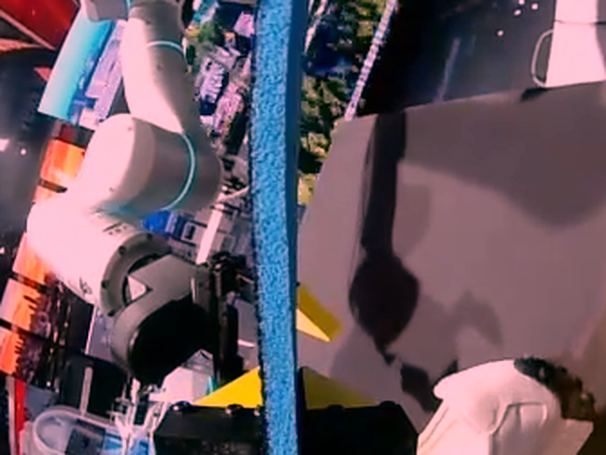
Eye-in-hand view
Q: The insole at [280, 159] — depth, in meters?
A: About 0.062 meters.
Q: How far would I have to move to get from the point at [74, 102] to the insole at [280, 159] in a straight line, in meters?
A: About 2.374 meters.
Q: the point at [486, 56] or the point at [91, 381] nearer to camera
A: The point at [486, 56].
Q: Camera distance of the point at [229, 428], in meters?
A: About 0.078 meters.
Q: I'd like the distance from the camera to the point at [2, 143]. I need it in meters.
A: About 3.977 meters.
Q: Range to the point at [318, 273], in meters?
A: About 0.767 meters.
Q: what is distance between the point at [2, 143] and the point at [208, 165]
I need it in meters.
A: About 5.459 meters.
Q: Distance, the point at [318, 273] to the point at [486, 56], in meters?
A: About 1.550 meters.
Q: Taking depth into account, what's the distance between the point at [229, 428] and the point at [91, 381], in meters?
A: About 6.320 meters.
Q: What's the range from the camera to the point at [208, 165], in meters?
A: About 0.451 meters.
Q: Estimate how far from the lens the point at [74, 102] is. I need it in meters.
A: About 1.880 meters.
